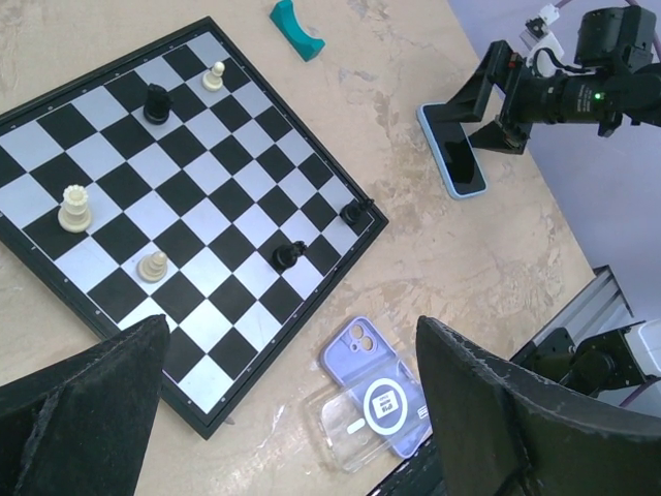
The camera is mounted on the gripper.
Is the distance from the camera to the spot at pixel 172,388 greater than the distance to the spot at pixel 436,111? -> No.
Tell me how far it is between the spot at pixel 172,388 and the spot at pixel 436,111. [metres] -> 0.507 m.
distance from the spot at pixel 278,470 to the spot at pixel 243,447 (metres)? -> 0.041 m.
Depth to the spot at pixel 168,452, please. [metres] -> 0.367 m.
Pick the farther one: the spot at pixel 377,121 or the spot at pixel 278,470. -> The spot at pixel 377,121.
